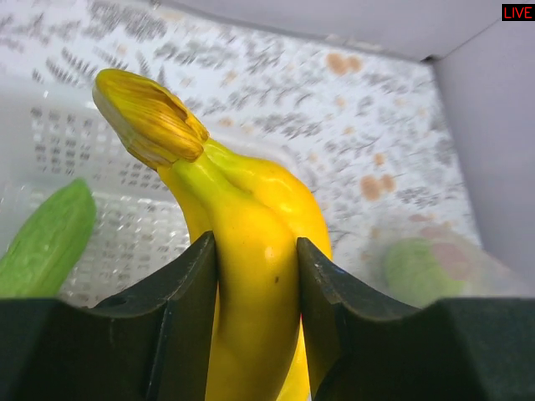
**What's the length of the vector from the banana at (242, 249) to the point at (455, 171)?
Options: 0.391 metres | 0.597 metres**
0.597 metres

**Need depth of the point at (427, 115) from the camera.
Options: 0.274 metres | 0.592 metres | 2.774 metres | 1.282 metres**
0.592 metres

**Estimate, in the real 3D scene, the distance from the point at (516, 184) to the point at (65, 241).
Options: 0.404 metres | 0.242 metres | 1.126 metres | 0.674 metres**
0.674 metres

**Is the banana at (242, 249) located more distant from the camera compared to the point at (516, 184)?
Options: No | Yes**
No

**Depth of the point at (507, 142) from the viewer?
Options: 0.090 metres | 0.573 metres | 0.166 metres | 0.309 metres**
0.573 metres

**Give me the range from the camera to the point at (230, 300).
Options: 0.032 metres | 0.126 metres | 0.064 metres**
0.126 metres

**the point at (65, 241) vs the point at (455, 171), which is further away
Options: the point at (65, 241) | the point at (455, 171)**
the point at (455, 171)

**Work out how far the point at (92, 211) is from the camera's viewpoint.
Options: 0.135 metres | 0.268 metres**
0.268 metres

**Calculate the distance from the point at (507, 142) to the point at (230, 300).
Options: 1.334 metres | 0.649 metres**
0.649 metres

